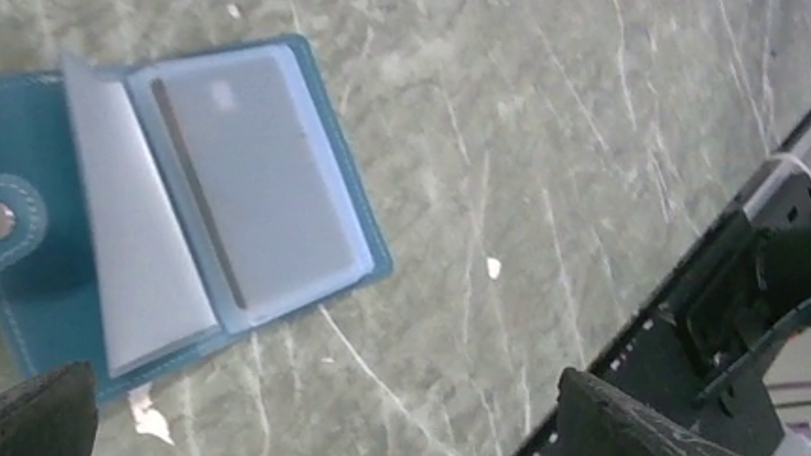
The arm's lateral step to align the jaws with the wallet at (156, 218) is 6 cm to the left.
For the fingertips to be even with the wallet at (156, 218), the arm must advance 11 cm.
